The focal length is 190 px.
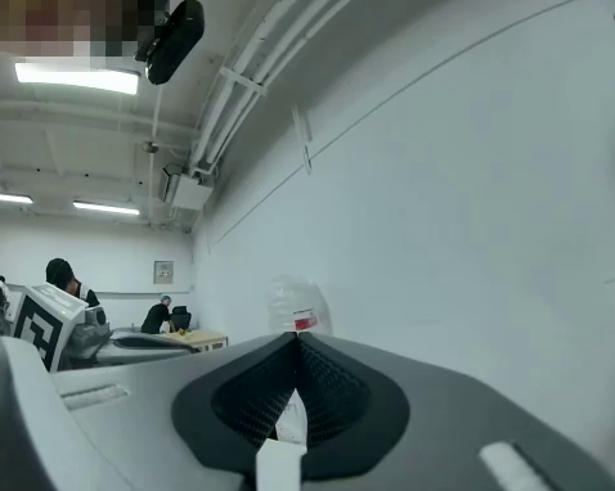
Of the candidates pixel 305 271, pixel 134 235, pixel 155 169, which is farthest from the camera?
pixel 134 235

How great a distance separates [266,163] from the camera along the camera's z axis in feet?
5.722

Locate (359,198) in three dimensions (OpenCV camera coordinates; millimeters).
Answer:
(271, -243, 975)

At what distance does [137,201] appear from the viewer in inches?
124.16

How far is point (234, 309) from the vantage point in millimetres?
2160

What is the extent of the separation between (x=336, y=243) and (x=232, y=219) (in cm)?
172.1

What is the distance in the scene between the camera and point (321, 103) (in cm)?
122.7

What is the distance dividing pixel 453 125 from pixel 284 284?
3.657 ft

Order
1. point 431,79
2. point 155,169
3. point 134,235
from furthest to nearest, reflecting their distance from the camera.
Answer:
point 134,235
point 155,169
point 431,79

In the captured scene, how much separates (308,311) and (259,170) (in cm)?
148.4

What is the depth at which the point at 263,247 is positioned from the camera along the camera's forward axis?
5.619ft

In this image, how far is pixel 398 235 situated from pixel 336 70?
128.7 centimetres

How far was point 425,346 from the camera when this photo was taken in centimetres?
68.5

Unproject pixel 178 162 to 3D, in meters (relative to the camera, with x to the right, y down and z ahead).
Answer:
(-1.846, -1.183, 2.319)

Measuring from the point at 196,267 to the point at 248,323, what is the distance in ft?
9.325

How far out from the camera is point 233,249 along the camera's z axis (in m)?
2.254

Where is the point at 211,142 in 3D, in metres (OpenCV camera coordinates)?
(-0.999, -1.084, 1.748)

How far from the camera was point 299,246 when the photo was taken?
1.332 meters

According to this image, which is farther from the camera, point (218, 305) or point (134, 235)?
point (134, 235)

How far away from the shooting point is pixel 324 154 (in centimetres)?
117.3

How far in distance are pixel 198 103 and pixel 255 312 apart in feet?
8.355

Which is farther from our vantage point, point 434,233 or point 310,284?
point 310,284

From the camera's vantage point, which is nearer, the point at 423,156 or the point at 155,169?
the point at 423,156
